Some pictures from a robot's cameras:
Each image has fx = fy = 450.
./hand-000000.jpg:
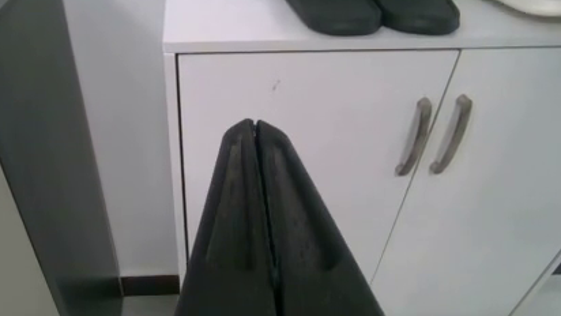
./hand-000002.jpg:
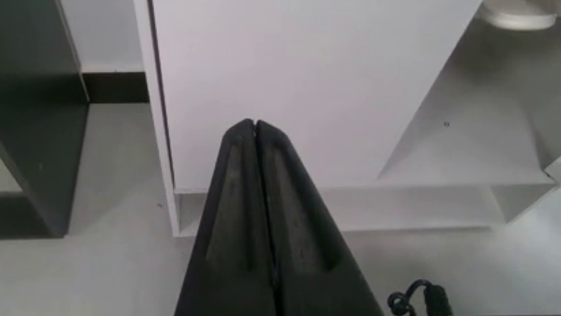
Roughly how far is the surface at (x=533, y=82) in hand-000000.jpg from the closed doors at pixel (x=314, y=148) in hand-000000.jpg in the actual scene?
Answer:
They're about 0.160 m apart.
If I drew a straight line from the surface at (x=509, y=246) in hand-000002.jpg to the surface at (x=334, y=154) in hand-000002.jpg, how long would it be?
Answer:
I get 0.336 m.
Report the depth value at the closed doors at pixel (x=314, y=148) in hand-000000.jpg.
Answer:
I'd estimate 0.351 m.
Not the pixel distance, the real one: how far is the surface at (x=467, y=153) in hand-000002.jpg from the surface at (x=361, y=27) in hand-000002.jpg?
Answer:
Looks like 0.282 m.
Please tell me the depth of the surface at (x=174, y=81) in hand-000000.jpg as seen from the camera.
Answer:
The camera is 0.290 m from the surface at (x=174, y=81) in hand-000000.jpg.
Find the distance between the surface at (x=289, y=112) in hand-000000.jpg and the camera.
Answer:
Approximately 0.323 m.
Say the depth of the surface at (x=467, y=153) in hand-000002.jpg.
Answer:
Depth: 0.536 m.
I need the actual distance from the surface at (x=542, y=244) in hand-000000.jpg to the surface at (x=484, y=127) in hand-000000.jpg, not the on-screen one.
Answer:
Close to 0.203 m.
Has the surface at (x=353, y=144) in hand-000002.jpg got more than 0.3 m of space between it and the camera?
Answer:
yes
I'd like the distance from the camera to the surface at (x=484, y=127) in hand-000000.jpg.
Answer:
0.363 m or so.
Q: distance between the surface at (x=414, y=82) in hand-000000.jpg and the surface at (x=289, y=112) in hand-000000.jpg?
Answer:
0.088 m
